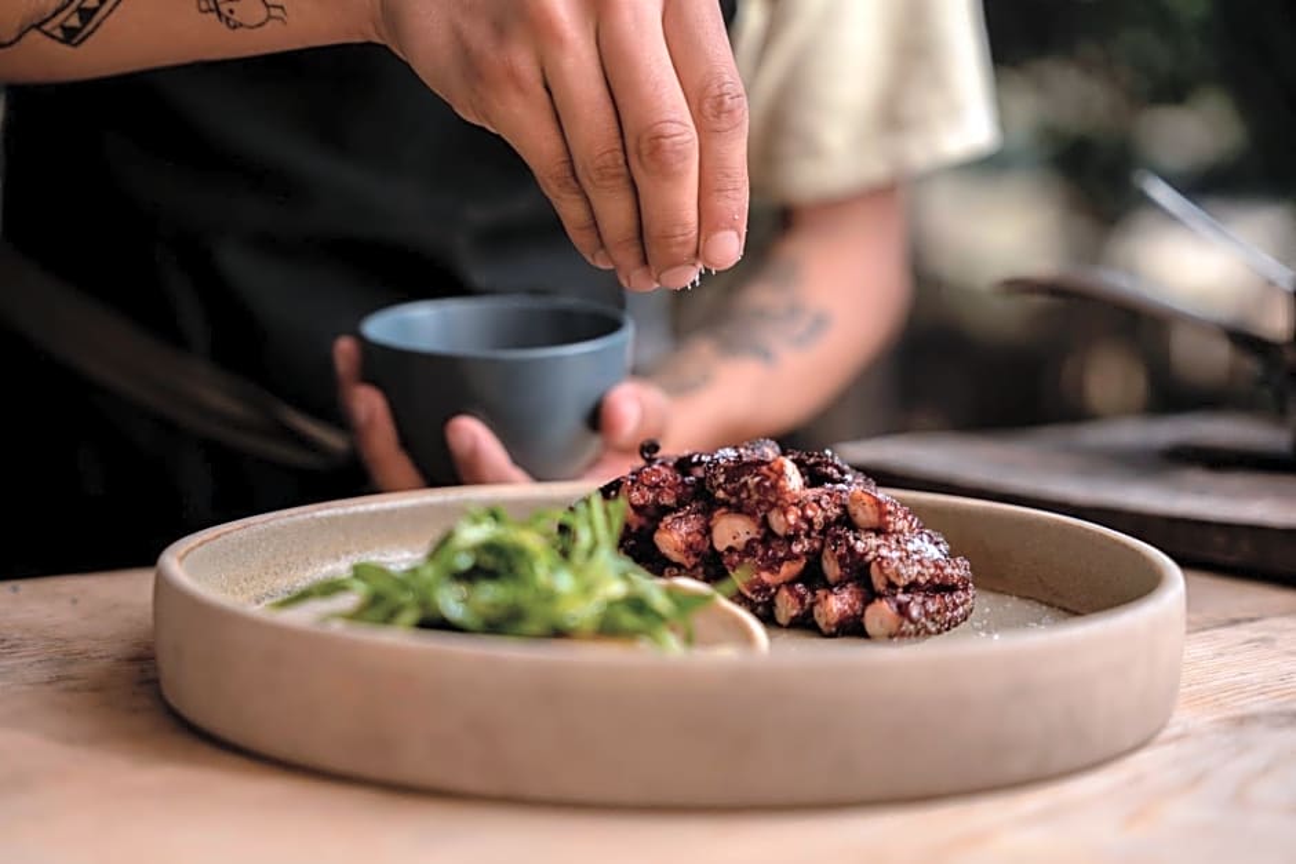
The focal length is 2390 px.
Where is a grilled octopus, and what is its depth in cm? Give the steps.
Location: (794, 540)
Edges: (604, 485), (974, 598)
Size in the image = √((974 - 604)² + (598 - 485)²) = 387 px
Real size ≈ 12.0 cm
Distance from the camera = focal length · real size / size in the image = 2390 · 12.0 / 387 = 74.1 cm
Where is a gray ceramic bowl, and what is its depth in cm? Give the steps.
Location: (498, 375)
Edges: (366, 367), (619, 381)
Size in the image = √((619 - 366)² + (381 - 367)²) = 253 px
Real size ≈ 9.6 cm
Distance from the camera = focal length · real size / size in the image = 2390 · 9.6 / 253 = 90.7 cm
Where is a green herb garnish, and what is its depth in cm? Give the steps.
Location: (523, 580)
Edges: (279, 601), (709, 597)
Size in the image = √((709 - 279)² + (601 - 597)²) = 430 px
Real size ≈ 11.6 cm
Distance from the camera = focal length · real size / size in the image = 2390 · 11.6 / 430 = 64.5 cm
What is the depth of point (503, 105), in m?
0.762
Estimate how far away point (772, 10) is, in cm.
119.0
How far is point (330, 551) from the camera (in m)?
0.782
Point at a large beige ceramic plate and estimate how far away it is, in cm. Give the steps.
Location: (672, 704)
Edges: (162, 663), (1175, 684)
Size in the image = √((1175 - 162)² + (684 - 663)²) = 1013 px
Real size ≈ 25.9 cm
Distance from the camera = focal length · real size / size in the image = 2390 · 25.9 / 1013 = 61.1 cm
